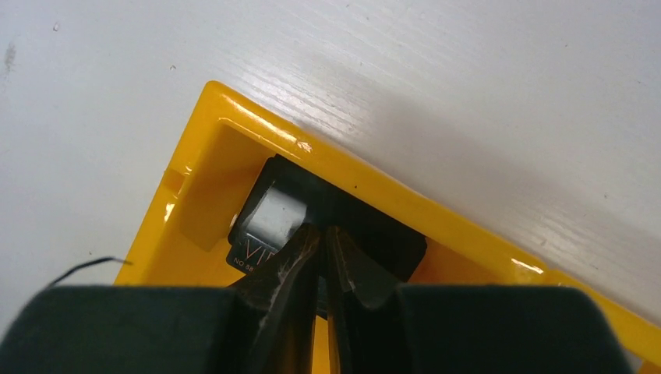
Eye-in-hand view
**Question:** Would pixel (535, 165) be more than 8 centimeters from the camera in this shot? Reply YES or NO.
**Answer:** YES

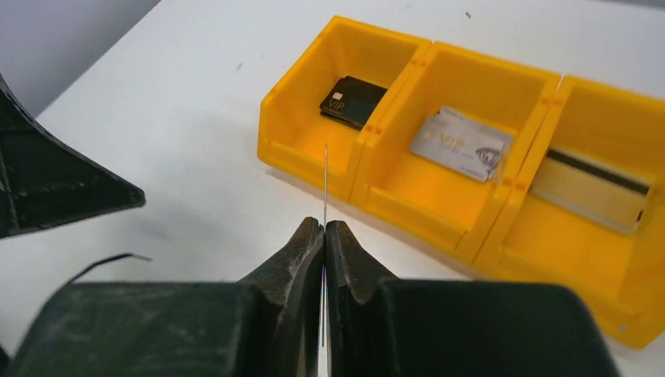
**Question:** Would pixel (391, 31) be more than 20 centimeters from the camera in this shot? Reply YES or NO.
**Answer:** YES

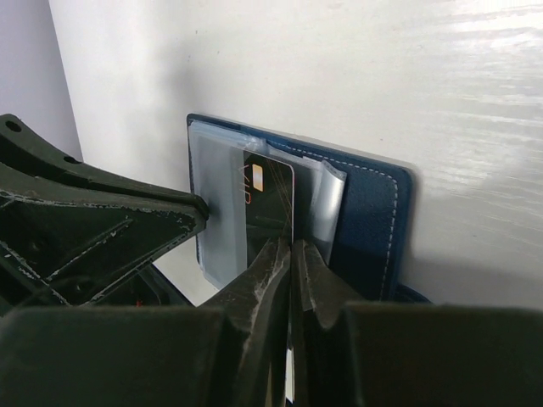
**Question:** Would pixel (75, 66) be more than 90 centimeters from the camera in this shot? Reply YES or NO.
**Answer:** NO

